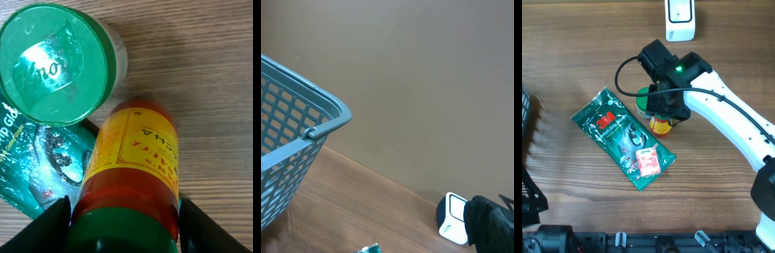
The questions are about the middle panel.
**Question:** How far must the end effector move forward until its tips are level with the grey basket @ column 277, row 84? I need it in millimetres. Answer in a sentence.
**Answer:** Depth-wise, along the approach, the grey basket @ column 277, row 84 lies in front of the fingers by 399 mm.

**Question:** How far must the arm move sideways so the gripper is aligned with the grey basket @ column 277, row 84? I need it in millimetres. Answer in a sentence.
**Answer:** The horizontal offset in the image from the tool tip to the grey basket @ column 277, row 84 is 175 mm to the left.

